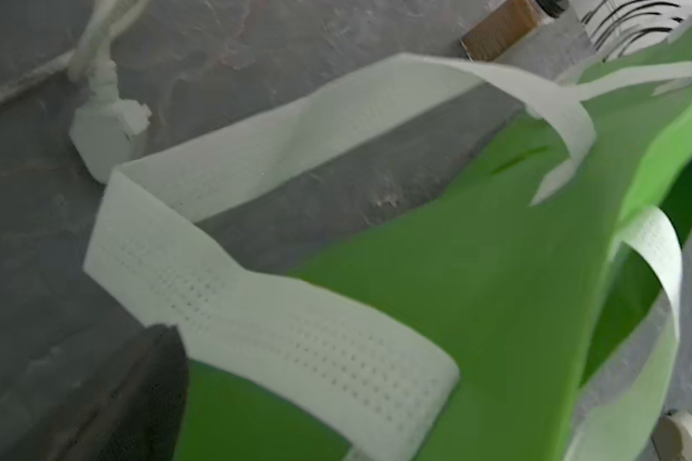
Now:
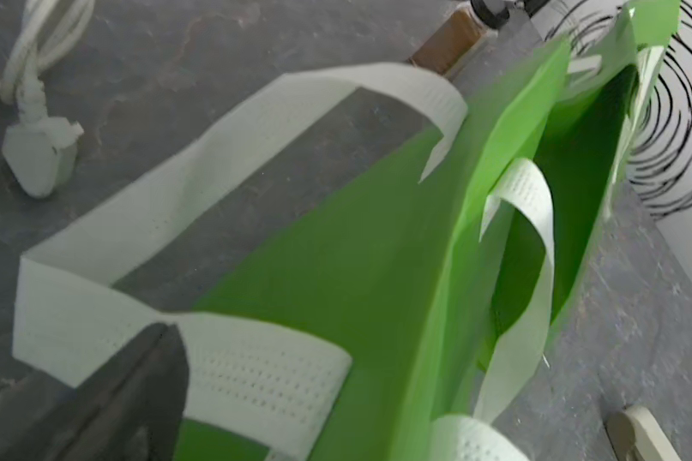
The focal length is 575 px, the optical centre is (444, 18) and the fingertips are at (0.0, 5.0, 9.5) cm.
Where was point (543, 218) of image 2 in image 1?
[672, 275]
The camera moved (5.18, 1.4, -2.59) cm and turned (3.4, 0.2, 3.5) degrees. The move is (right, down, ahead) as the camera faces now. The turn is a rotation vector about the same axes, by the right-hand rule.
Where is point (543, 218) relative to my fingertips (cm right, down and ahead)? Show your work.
Same point in image 1: (672, 275)
Lens distortion: small
With the camera's turn undone = (672, 275) rotated by (-3.4, -0.2, -3.5) degrees = (693, 302)
Disparity in x = 693 - 543 = 150 px
Pixels from centre = 693 - 444 = 249 px
Depth = (focal length * move right - pixels from centre * move ahead) / disparity = (575 * 5.18 - 249 * (-2.59)) / 150 = (2978.5 - (-644.91)) / 150 = 3623.41 / 150 = 24.2 cm
Right of the camera: about 4.1 cm
Down from the camera: about 7.8 cm
Offset = (right, down, depth) - fingertips = (4.1, 7.8, 24.2) - (0.0, 5.0, 9.5) = (4.1, 2.8, 14.7) cm
Between the fingers? no
